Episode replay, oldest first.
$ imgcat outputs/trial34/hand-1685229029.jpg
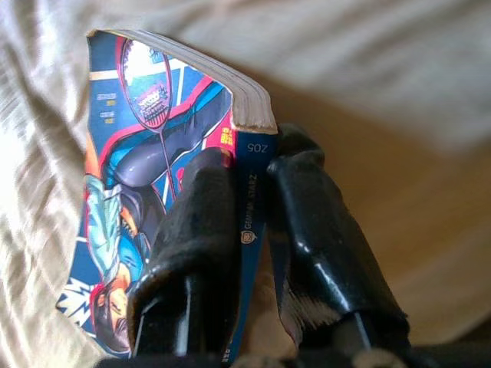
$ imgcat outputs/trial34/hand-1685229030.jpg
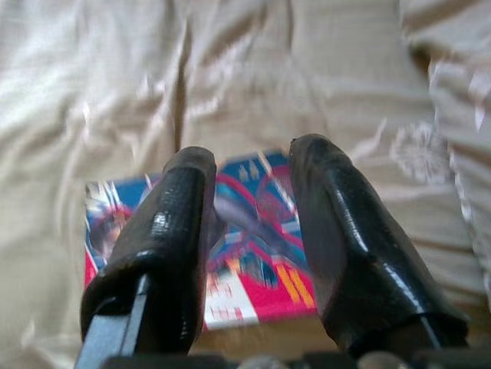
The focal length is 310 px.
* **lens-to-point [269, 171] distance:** 29 cm
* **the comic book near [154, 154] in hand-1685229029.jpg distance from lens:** 18 cm
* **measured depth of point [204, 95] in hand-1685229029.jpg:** 14 cm
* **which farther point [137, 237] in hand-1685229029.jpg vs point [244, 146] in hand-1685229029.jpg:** point [137, 237] in hand-1685229029.jpg
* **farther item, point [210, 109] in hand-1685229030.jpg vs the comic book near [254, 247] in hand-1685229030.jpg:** point [210, 109] in hand-1685229030.jpg
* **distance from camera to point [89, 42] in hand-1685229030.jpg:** 40 cm
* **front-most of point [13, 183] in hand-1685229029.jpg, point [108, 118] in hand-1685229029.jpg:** point [108, 118] in hand-1685229029.jpg
